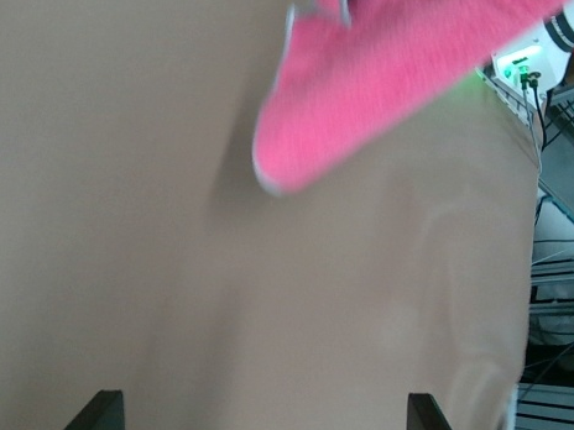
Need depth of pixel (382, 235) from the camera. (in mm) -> 661 millimeters
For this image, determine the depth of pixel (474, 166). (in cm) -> 83.3 centimeters
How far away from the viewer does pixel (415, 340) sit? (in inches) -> 26.0 inches
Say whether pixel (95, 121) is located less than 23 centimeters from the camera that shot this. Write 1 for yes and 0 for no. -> 0
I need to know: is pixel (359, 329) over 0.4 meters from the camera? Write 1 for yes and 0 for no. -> 1
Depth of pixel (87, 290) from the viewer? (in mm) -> 424 millimeters
